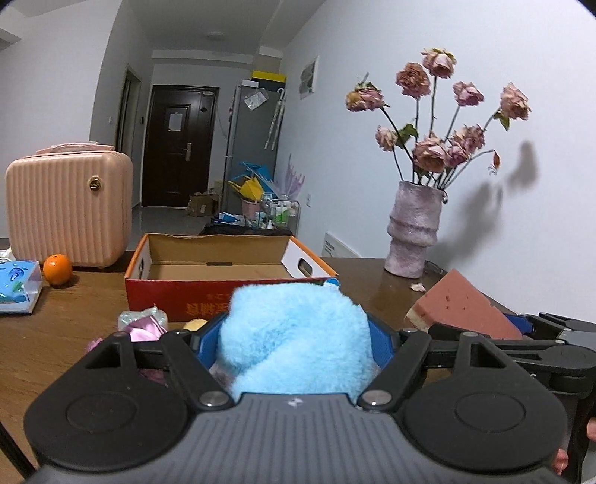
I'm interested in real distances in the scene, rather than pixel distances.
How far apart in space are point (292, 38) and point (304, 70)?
1.099 meters

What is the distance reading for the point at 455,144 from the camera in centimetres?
49.8

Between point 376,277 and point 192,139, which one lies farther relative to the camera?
point 192,139

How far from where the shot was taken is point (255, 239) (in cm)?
60.3

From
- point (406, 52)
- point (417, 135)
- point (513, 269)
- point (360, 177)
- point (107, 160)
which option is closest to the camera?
point (107, 160)

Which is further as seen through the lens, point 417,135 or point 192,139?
point 192,139

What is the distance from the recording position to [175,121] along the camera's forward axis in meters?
3.923

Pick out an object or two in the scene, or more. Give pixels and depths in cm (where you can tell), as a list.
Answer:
- pink suitcase (70, 205): 39.3 cm
- open red-and-orange cardboard box (186, 293): 35.5 cm
- fluffy light-blue plush toy (294, 335): 11.1 cm
- blue tissue pack (18, 286)

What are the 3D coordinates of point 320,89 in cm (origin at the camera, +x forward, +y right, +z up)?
(181.6, 17.5, 118.5)

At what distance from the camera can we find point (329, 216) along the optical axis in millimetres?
1661

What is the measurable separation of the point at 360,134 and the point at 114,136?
9.418 feet

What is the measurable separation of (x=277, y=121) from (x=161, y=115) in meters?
2.381

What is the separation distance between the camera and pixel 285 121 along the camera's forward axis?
2.687m

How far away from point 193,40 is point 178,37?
0.239 meters

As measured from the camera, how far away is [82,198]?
398mm

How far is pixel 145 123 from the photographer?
376.1 cm

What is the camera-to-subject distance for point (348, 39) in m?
1.381

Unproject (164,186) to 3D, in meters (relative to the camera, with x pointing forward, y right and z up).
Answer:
(4.244, -2.220, 1.057)
